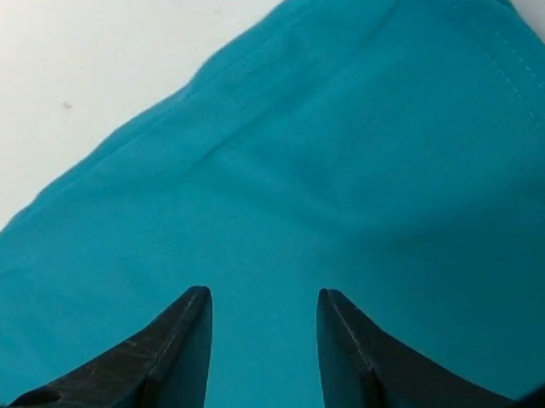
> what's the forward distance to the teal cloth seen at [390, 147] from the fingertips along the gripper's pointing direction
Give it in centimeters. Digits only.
6.0
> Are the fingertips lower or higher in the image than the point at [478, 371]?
higher
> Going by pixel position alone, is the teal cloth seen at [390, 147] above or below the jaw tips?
above
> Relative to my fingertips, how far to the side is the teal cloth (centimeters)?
right: 4.7
